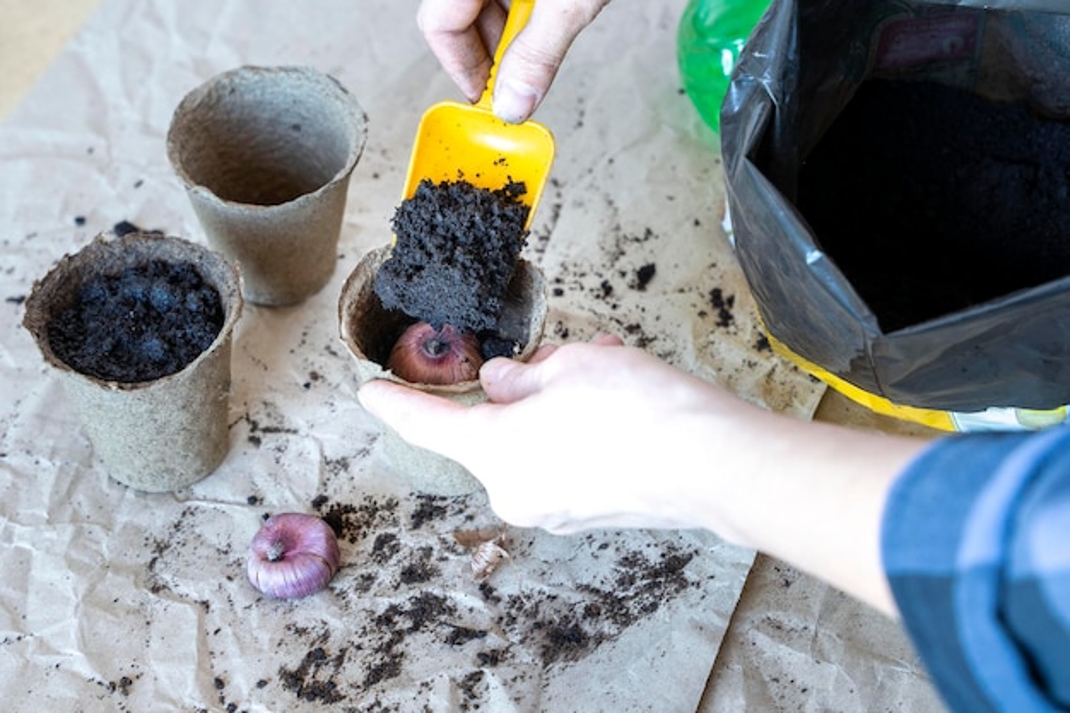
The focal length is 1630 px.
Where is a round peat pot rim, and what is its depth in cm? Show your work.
Position in the image: (113, 264)
Opposite edges: (26, 305), (240, 277)
Apparent size = √((240 - 26)² + (305 - 277)²) = 216 px
True size ≈ 8.0 cm
Distance from the camera = focal length × true size / apparent size = 1630 × 8.0 / 216 = 60.4 cm
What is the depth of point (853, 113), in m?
0.660
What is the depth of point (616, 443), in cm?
48.1
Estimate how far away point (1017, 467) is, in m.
0.405
